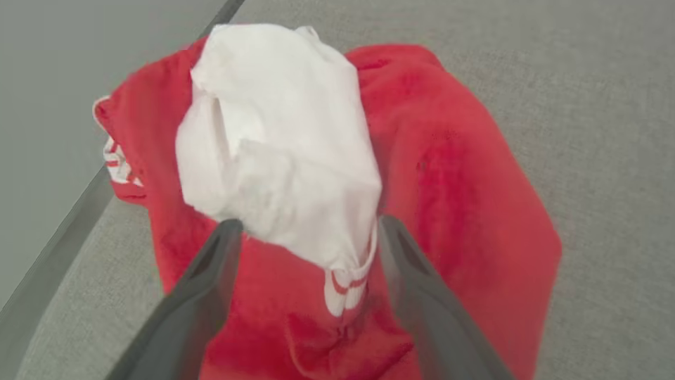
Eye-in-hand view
the spot at pixel 435,307 distance from lens:
7.1 cm.
viewer distance to the spot at pixel 358,5:
24.1 cm.
far object the spot at pixel 571,96 vs the spot at pixel 275,368:
The spot at pixel 571,96.
d(the spot at pixel 275,368, the spot at pixel 571,96):
21.3 cm.
the spot at pixel 326,215 or the spot at pixel 197,274 farther away:
The spot at pixel 326,215.
the spot at pixel 206,285 camera distance:
7.4 cm.
Distance (the spot at pixel 197,274, the spot at pixel 358,5):
22.4 cm.
